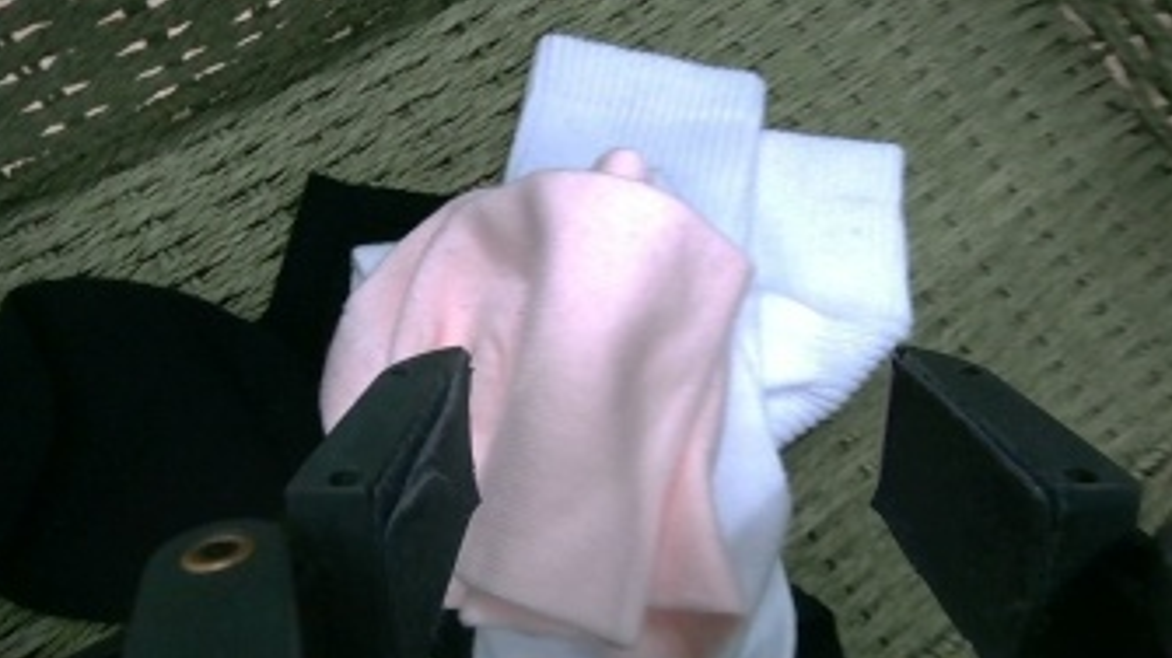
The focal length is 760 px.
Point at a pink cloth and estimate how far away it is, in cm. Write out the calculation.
Location: (565, 274)
Endpoints: (532, 630), (536, 175)
Size in pixels = √((536 - 532)² + (630 - 175)²) = 455 px
Real size ≈ 9.0 cm
Distance from the camera = focal length × real size / size in pixels = 760 × 9.0 / 455 = 15.0 cm
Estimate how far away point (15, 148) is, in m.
0.195
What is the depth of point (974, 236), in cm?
24.5
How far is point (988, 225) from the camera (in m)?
0.246
